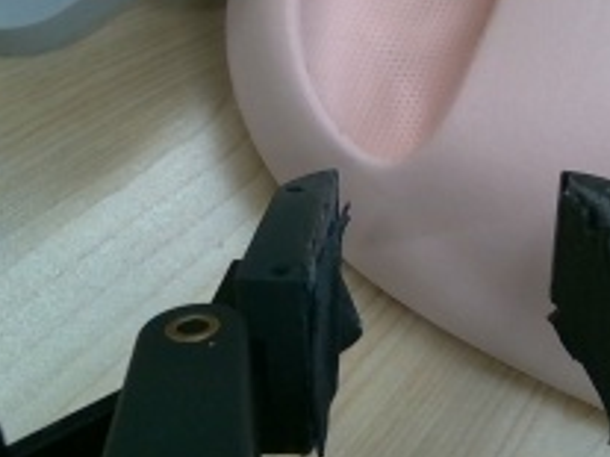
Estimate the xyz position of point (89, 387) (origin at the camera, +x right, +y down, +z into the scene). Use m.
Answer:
(-0.047, 0.035, 0.150)

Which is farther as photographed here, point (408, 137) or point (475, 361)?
point (475, 361)

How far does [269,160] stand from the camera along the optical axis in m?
0.16

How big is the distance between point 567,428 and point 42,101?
0.16m

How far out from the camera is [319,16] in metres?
0.16

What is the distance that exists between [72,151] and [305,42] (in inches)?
2.51

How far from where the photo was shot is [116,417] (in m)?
0.06

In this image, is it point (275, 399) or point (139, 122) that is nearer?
point (275, 399)

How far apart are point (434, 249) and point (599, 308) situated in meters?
0.07

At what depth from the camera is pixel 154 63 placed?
0.18 meters

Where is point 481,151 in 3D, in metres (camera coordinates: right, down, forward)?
(0.039, -0.017, 0.135)

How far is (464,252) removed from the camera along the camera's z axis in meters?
0.14

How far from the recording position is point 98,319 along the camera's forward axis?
0.507 ft

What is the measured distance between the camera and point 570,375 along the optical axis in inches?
6.23

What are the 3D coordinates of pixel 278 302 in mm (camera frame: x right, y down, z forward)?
(-3, 9, 77)

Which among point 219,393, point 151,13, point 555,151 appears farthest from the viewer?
point 151,13

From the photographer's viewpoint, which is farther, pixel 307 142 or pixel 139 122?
pixel 139 122

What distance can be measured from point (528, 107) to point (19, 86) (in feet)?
0.41

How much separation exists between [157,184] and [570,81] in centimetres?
10.3

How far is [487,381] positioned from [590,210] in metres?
0.10

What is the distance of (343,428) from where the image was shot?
15.8 centimetres

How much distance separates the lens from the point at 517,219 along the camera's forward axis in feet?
0.45

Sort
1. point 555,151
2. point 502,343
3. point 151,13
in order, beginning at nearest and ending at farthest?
1. point 555,151
2. point 502,343
3. point 151,13
